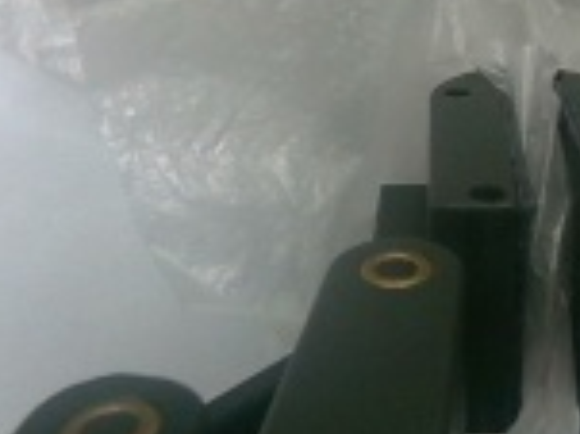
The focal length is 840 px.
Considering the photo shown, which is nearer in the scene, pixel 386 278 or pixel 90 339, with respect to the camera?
pixel 386 278

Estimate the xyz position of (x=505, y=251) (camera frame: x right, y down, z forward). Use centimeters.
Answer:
(2.0, 0.3, 7.7)

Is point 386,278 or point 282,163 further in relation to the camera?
point 282,163

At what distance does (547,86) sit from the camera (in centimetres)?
10.2

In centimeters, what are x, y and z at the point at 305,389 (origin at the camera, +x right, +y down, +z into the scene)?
(0.1, 1.2, 6.2)

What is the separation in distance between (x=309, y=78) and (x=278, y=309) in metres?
0.033

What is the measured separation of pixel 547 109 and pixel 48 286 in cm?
7.1

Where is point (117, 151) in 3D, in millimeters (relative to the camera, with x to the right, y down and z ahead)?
(-22, -9, 119)

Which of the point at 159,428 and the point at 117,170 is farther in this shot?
the point at 117,170

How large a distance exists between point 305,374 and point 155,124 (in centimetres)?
6.1

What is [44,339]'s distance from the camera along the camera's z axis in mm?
120

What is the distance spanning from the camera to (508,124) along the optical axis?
0.091 metres

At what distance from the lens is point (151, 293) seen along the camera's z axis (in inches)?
4.62

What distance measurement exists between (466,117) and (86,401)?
5.0 cm

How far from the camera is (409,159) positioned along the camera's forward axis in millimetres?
108

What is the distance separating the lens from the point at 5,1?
0.132 m

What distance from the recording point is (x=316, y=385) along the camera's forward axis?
2.45 inches

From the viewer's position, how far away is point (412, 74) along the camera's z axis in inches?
4.41

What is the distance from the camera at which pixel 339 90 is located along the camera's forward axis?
11.5cm
